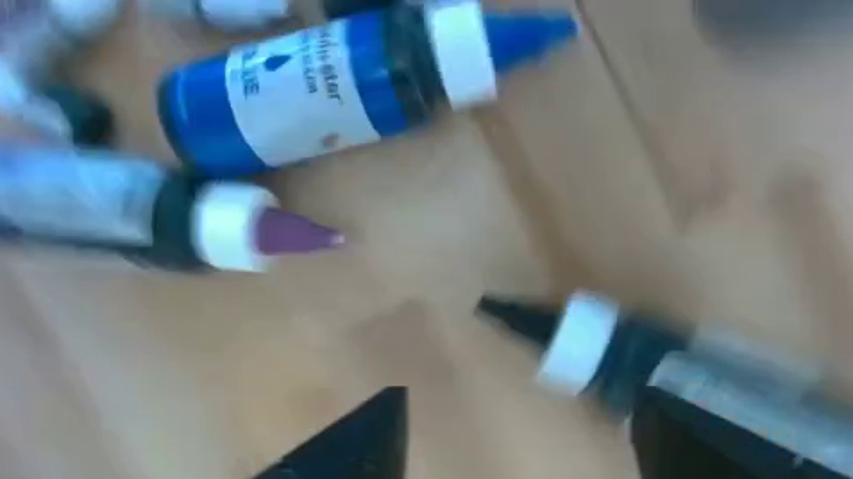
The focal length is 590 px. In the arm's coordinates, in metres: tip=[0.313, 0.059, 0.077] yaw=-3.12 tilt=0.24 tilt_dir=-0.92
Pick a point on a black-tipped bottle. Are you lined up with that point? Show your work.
Black-tipped bottle: pixel (694, 372)
Where the gripper would land: (547, 338)
Error right in the image ≈ 0.048 m
Error up in the image ≈ -0.011 m
Image right, in the arm's axes = (cos(yaw), sin(yaw)) = (cos(-3.12), sin(-3.12)) = (-1.000, -0.022)
Image up, in the arm's axes = (-sin(yaw), cos(yaw)) = (0.022, -1.000)
Move = error right × image right + error up × image up = 0.048 × (-1.000, -0.022) + (-0.011) × (0.022, -1.000) = (-0.048, 0.010) m
Goal = tip + move = (0.313, 0.059) + (-0.048, 0.010) = (0.265, 0.069) m
Length of the move = √((-0.048)² + 0.010²) = 0.049 m
Lined up (within 0.02 m)? 0.049 ≥ 0.02, so no
